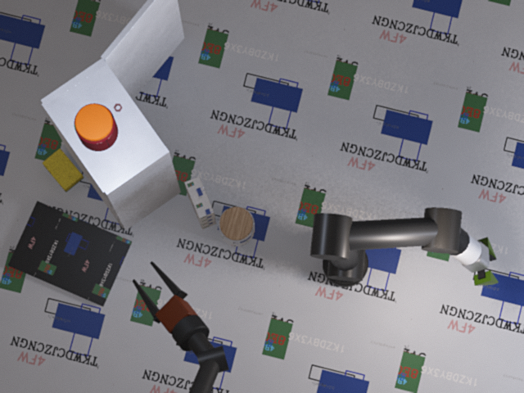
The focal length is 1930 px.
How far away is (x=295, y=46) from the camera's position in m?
4.709

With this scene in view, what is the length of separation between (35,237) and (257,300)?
553 mm

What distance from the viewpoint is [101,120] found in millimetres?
4005

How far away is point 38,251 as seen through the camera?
461.6cm

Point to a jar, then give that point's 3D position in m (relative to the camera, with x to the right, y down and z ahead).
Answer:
(96, 127), at (-0.344, -0.144, 4.002)

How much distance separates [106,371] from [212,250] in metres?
0.383

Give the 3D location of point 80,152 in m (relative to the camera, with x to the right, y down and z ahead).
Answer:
(-0.387, -0.093, 4.114)

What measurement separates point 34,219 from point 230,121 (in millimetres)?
528

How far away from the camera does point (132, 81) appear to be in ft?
14.860

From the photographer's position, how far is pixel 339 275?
4482 mm

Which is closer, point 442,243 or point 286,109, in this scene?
point 442,243

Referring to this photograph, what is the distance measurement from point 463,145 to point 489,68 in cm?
20.2

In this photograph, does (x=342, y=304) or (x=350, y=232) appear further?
(x=342, y=304)

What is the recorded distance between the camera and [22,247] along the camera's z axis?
15.150 ft

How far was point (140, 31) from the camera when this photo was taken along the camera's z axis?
424.7 cm

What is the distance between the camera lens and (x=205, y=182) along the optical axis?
4.657 metres

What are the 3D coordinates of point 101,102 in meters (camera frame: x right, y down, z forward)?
(-0.345, -0.201, 4.131)
